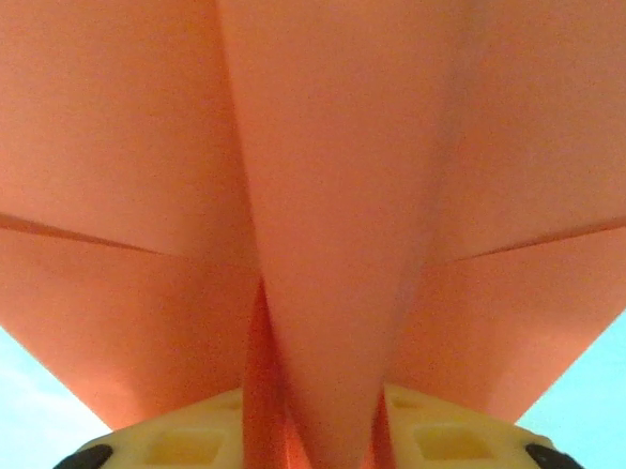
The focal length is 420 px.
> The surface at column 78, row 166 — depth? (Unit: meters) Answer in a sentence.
From where the picture was taken, the surface at column 78, row 166 is about 0.067 meters away.
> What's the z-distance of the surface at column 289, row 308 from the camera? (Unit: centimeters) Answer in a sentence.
The distance between the lens and the surface at column 289, row 308 is 6.9 centimeters.
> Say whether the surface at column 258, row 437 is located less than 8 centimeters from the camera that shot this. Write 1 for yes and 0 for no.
1
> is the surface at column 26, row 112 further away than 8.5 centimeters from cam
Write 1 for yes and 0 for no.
0
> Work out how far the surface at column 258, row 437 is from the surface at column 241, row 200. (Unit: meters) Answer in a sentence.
The surface at column 258, row 437 and the surface at column 241, row 200 sit about 0.038 meters from each other.
